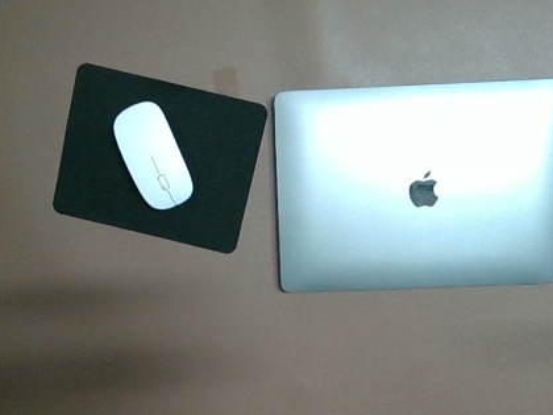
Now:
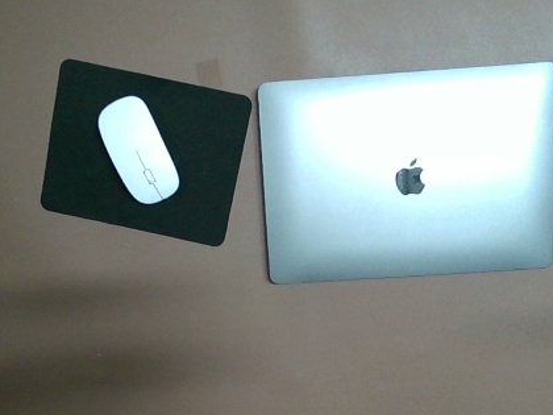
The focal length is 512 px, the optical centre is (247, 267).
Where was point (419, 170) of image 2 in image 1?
[432, 183]
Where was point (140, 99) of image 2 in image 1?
[156, 105]
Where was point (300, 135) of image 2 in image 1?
[315, 144]
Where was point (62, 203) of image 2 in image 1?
[74, 206]
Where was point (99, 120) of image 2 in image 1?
[114, 125]
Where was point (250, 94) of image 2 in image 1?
[266, 103]
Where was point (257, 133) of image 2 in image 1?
[272, 142]
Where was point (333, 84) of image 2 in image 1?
[349, 95]
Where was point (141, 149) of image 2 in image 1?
[156, 155]
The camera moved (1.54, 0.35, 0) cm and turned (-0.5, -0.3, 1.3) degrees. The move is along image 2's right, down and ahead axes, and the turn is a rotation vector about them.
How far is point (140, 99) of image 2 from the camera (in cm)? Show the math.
Match in image 1: (156, 105)
Lens distortion: small
With the camera's turn undone = (156, 105) rotated by (0.5, 0.3, -1.3) degrees = (155, 102)
Parallax in x = 155 - 140 = 15 px
Pixels from centre = 155 - 247 = -92 px
Depth = (focal length · move right - pixels from centre · move ahead) / parallax = (512 · 1.54 - (-92) · 0) / 15 = (788.48 - 0) / 15 = 788.48 / 15 = 52.6 cm
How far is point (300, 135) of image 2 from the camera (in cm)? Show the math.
Match in image 1: (315, 144)
Lens distortion: small
With the camera's turn undone = (315, 144) rotated by (0.5, 0.3, -1.3) degrees = (315, 138)
Parallax in x = 315 - 300 = 15 px
Pixels from centre = 315 - 247 = 68 px
Depth = (focal length · move right - pixels from centre · move ahead) / parallax = (512 · 1.54 - 68 · 0) / 15 = (788.48 - 0) / 15 = 788.48 / 15 = 52.6 cm
